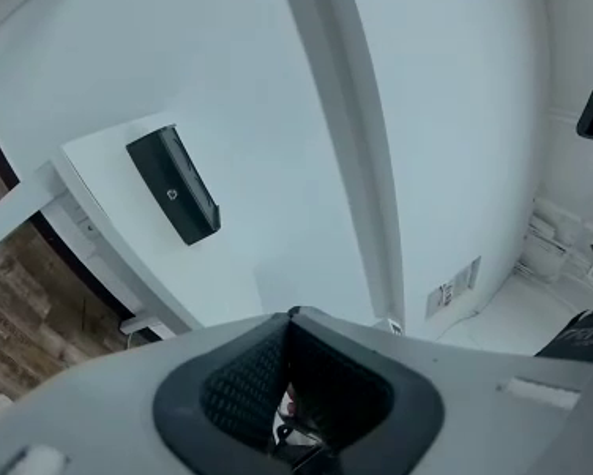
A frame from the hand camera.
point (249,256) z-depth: 101.2 centimeters
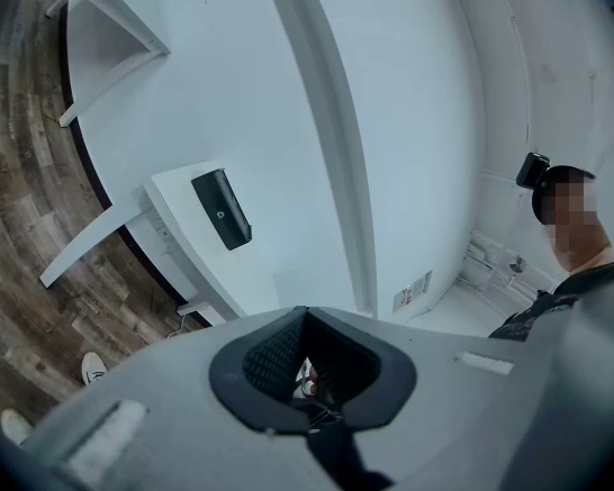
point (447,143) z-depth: 89.5 centimeters
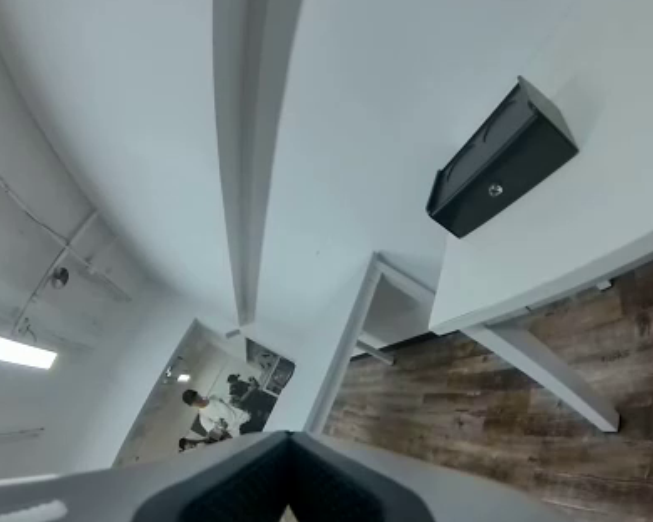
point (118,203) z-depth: 155.2 centimeters
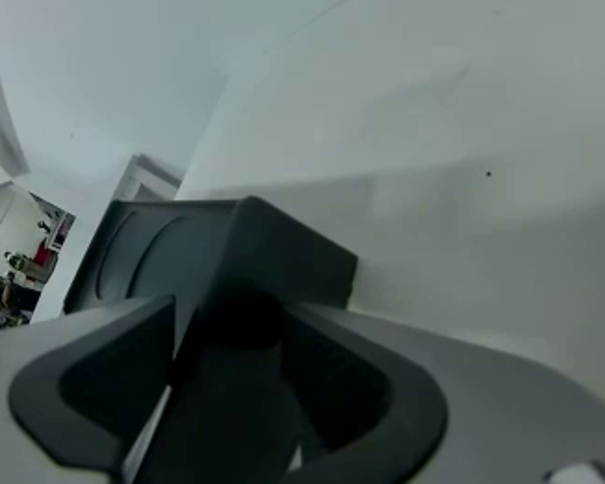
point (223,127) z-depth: 33.4 centimeters
